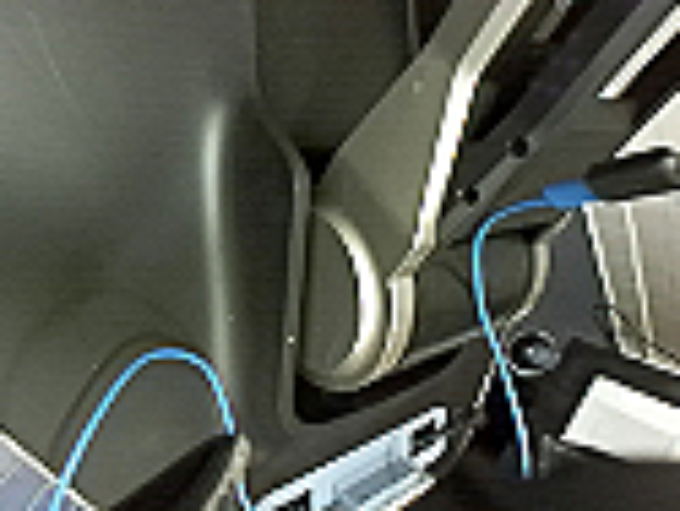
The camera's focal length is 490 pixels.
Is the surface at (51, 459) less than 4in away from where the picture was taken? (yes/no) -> No.
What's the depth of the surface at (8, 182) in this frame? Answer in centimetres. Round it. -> Roughly 21cm.
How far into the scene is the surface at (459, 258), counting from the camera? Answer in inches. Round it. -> The depth is 12in.
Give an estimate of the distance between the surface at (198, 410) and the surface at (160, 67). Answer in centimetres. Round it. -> Looks like 20cm.
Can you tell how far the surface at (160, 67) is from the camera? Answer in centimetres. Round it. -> Around 25cm.
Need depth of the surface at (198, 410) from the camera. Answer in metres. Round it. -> Around 0.29m.
